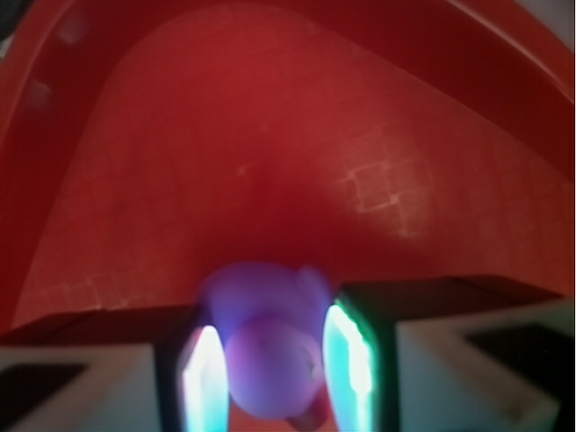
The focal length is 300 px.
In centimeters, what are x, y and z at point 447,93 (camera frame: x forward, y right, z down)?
(7.0, 4.2, -3.1)

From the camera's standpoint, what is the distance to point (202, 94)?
0.073m

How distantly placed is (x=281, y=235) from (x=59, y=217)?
0.201 ft

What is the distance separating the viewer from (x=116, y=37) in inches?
2.79

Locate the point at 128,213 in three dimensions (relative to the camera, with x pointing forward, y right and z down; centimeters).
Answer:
(7.8, -3.8, -0.2)

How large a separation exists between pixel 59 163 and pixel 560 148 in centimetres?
13.0

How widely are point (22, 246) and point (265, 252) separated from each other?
0.225 ft

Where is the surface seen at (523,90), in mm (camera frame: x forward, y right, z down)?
(65, 60, -31)

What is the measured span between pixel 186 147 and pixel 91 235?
0.118ft

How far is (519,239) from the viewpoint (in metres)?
0.072

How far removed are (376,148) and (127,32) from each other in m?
0.069

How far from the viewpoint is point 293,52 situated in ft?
0.232

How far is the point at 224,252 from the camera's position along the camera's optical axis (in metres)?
0.077

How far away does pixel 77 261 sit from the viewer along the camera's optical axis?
8.0 cm

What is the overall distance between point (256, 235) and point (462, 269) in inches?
2.12

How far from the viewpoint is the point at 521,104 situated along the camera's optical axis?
6.6 cm

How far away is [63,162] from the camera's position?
77 millimetres

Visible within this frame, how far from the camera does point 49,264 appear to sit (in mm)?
81
